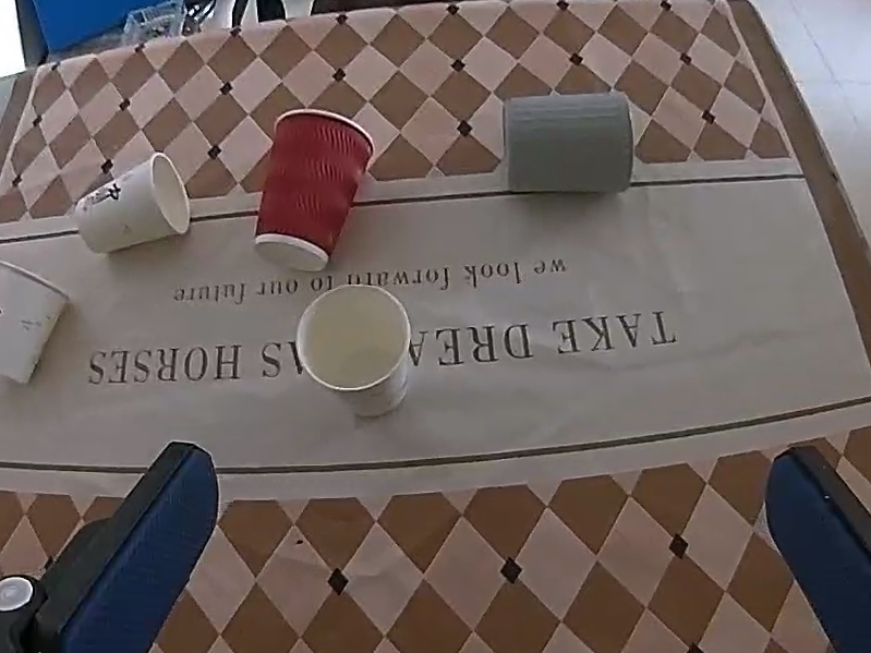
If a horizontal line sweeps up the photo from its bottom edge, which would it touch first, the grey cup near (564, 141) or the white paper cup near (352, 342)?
The white paper cup

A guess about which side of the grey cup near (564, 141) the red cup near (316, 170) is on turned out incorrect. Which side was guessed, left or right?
Right

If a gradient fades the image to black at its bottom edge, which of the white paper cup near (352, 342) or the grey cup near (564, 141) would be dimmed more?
The white paper cup

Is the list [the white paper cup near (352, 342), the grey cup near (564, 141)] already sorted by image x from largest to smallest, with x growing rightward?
No

